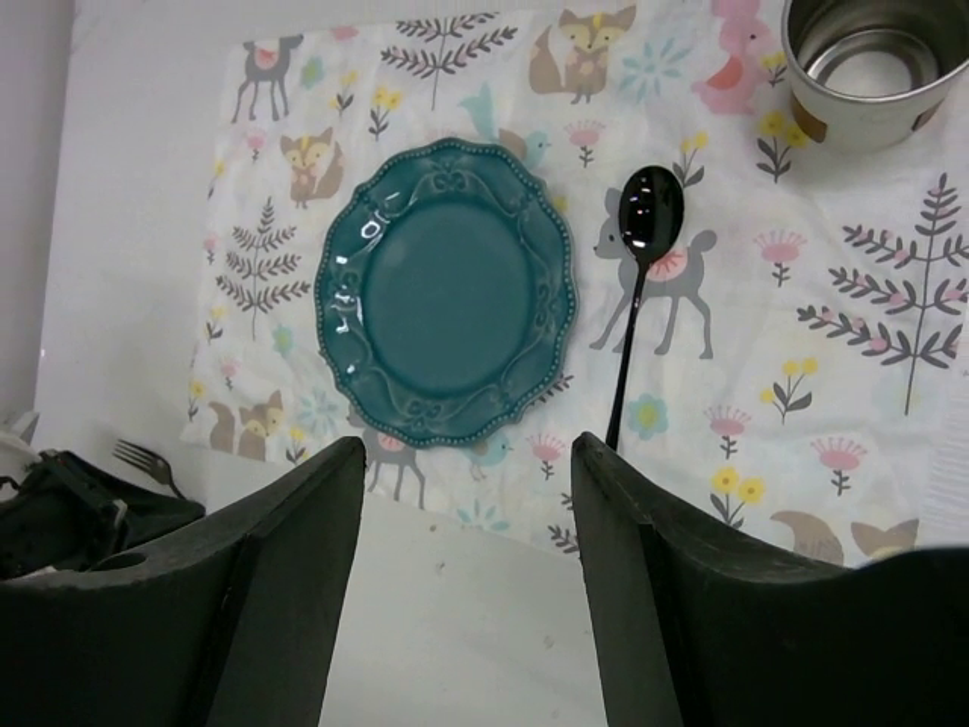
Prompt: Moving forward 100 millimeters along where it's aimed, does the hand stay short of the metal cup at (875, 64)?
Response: Yes

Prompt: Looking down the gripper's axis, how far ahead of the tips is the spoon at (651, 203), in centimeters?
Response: 20.5 centimeters

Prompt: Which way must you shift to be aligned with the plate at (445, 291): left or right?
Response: Left

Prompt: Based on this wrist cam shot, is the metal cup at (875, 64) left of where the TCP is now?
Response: No

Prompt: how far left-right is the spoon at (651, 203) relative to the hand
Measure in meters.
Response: 0.099 meters to the right

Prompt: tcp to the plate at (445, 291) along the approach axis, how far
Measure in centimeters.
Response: 22.4 centimeters

